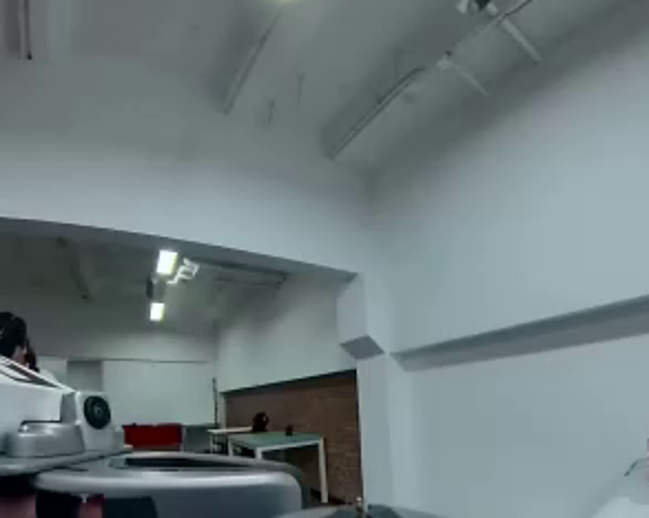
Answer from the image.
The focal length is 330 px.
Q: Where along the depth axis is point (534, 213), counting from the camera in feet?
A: The depth of point (534, 213) is 5.4 feet.
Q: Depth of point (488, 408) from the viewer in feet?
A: The camera sees point (488, 408) at a depth of 5.7 feet.
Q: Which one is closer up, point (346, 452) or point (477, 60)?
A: Comparing how far point (346, 452) and point (477, 60) are from the camera, the nearer is point (477, 60).
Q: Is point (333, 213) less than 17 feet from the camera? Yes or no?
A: yes
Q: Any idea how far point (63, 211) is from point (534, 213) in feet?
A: The Euclidean distance from point (63, 211) to point (534, 213) measures 8.8 feet.
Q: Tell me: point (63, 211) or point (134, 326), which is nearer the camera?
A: Between point (63, 211) and point (134, 326), the lens is nearest to point (63, 211).
